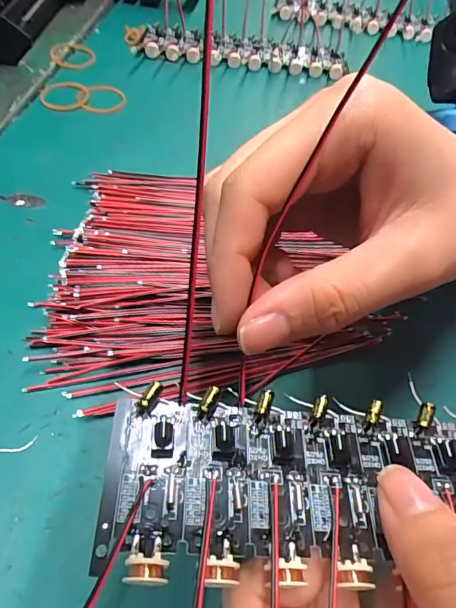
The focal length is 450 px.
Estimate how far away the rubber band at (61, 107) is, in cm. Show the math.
Endpoints: (39, 97), (89, 97)
True size ≈ 3.4 cm
Size in pixels = 89 − 39 = 50 px
Depth = focal length × true size / size in pixels = 450 × 3.4 / 50 = 30.6 cm
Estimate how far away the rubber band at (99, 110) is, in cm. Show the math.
Endpoints: (84, 102), (126, 102)
True size ≈ 2.9 cm
Size in pixels = 126 − 84 = 42 px
Depth = focal length × true size / size in pixels = 450 × 2.9 / 42 = 31.1 cm
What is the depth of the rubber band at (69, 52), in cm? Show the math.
Endpoints: (49, 52), (95, 60)
True size ≈ 3.5 cm
Size in pixels = √((95 − 49)² + (60 − 52)²) = 47 px
Depth = focal length × true size / size in pixels = 450 × 3.5 / 47 = 33.5 cm
